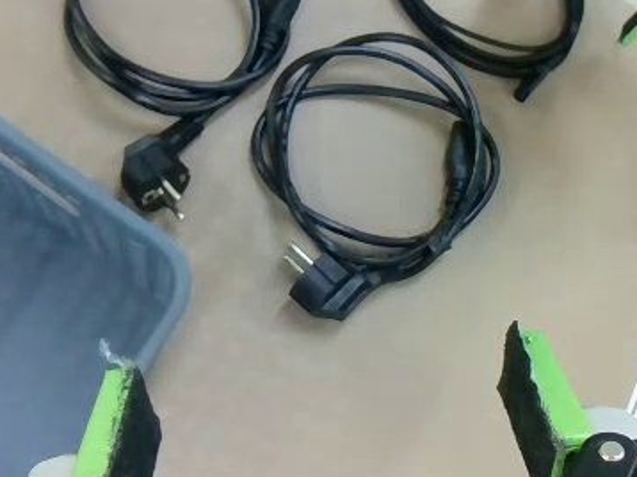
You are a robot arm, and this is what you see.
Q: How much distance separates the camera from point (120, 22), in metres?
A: The camera is 0.409 metres from point (120, 22).
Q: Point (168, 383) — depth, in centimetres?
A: Its depth is about 36.5 centimetres.
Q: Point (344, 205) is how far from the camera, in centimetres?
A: Looks like 41.0 centimetres.
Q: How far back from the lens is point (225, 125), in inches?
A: Close to 16.0 inches.
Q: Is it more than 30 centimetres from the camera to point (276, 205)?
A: yes
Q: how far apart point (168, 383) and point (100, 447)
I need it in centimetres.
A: Looks like 26.6 centimetres.
